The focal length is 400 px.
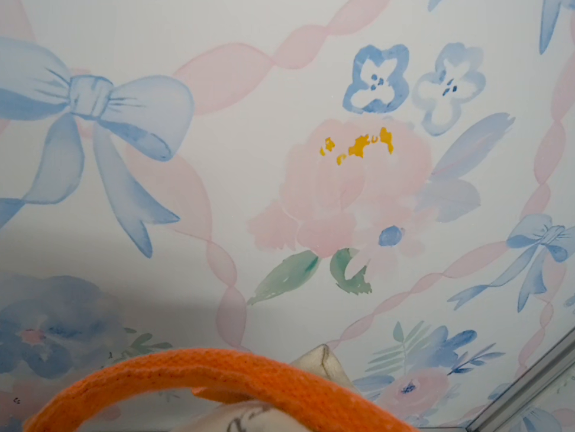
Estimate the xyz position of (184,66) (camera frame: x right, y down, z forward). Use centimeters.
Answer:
(-7.5, -10.0, 28.7)

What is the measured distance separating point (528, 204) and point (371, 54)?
0.962 ft

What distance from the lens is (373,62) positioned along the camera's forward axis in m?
0.34

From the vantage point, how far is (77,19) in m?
0.25

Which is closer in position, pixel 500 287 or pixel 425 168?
pixel 425 168

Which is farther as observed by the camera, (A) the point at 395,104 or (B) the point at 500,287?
(B) the point at 500,287

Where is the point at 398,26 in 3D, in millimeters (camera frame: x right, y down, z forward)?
(86, -138, 326)

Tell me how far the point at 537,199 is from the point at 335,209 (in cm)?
26.6

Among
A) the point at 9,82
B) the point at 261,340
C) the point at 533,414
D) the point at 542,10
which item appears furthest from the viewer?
the point at 533,414

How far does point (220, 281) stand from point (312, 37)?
0.23 m

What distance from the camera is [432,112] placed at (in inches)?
15.02

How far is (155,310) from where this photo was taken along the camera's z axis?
393 mm

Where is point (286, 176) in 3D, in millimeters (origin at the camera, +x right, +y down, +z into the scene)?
(-2, -32, 364)

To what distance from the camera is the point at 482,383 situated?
0.71 meters

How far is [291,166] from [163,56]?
0.14 m

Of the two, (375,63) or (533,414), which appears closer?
(375,63)

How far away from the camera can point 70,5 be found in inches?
9.64

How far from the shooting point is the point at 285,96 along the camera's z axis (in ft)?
1.06

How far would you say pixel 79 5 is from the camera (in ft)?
0.81

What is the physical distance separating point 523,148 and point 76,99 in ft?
1.42

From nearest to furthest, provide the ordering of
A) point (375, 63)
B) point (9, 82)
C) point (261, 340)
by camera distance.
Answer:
1. point (9, 82)
2. point (375, 63)
3. point (261, 340)

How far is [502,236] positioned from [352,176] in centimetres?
24.6

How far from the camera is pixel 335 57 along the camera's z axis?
322 millimetres
